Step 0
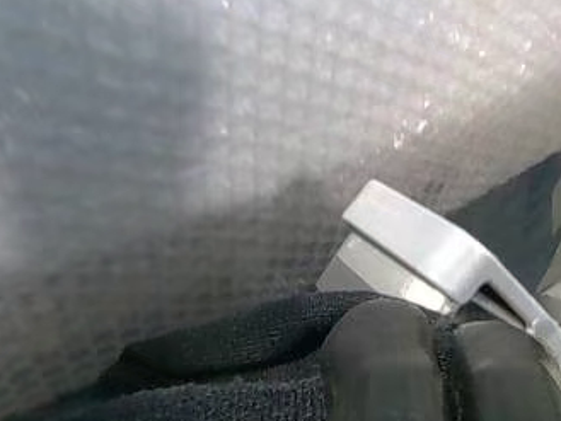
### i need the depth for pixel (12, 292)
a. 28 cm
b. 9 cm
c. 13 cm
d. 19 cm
d

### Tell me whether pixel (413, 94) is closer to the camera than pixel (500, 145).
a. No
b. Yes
b

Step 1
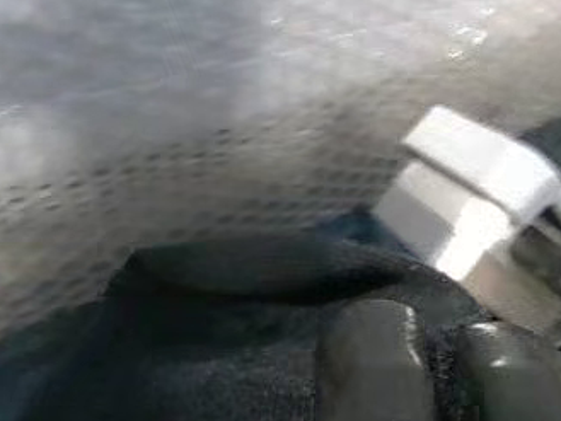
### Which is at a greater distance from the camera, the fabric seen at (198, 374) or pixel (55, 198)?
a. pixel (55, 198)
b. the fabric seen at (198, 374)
a

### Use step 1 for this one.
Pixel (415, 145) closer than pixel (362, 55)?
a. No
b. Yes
b

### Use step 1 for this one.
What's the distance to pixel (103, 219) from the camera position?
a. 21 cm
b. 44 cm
a

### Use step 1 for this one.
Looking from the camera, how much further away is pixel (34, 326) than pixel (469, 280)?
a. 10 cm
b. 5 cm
a

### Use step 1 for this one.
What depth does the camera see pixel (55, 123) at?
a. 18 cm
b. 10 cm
a

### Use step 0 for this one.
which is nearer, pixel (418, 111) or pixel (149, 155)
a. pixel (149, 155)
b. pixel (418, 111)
a

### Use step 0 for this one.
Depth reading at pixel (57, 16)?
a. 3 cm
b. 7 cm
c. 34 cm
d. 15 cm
d

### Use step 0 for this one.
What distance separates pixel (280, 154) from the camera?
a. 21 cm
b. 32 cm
a

